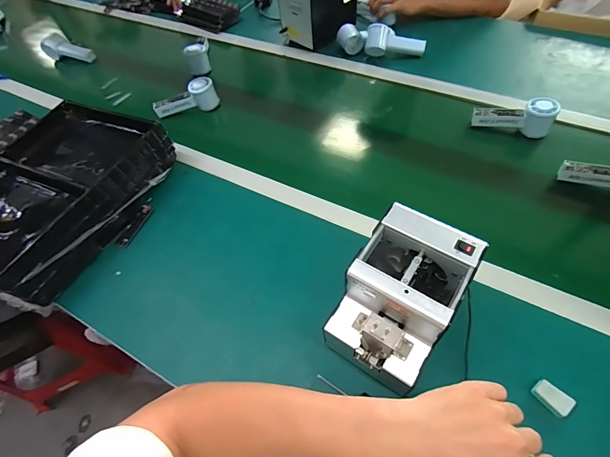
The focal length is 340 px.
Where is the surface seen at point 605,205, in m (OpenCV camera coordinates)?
(0.581, -0.044, 0.642)

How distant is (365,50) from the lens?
0.870 m

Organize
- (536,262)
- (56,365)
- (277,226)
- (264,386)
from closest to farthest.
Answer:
(264,386) < (277,226) < (536,262) < (56,365)

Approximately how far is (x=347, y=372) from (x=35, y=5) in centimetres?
191.9

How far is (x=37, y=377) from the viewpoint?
4.129 ft

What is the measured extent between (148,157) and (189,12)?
726 mm

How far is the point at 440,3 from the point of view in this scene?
924mm

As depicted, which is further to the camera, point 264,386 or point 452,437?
point 264,386

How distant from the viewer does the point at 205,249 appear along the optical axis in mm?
604

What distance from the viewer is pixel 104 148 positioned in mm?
697

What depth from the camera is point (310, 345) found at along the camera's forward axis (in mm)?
486

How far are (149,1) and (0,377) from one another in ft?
4.464

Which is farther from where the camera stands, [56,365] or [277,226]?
[56,365]

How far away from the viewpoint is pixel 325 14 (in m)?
0.889

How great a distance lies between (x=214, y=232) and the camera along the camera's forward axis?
62.4cm

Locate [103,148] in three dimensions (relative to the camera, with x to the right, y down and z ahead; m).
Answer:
(-0.405, -0.160, 0.693)

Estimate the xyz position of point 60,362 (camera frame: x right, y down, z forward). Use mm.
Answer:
(-912, 502, 1293)

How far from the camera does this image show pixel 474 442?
25.4 cm

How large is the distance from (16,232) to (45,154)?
209 millimetres

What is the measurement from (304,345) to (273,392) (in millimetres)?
171

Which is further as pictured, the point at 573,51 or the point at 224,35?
the point at 224,35

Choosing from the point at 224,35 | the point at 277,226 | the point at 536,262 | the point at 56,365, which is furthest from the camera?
the point at 56,365

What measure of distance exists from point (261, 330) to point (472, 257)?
0.314 metres
